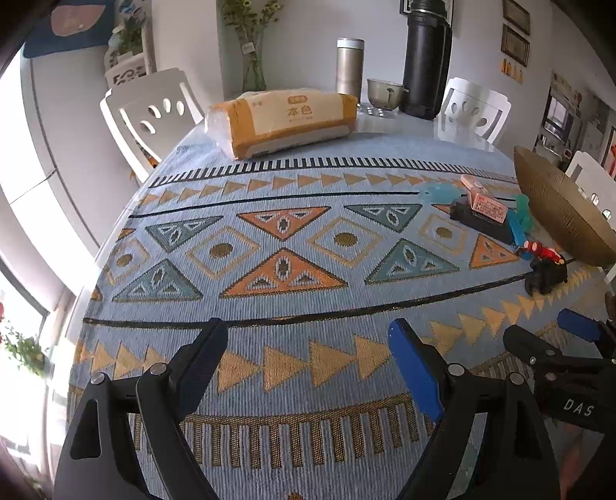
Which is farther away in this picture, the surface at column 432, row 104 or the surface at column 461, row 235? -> surface at column 432, row 104
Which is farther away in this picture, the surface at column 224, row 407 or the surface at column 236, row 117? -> surface at column 236, row 117
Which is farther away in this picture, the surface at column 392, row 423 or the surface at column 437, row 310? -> surface at column 437, row 310
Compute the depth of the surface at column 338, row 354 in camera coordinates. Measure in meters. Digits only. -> 0.126
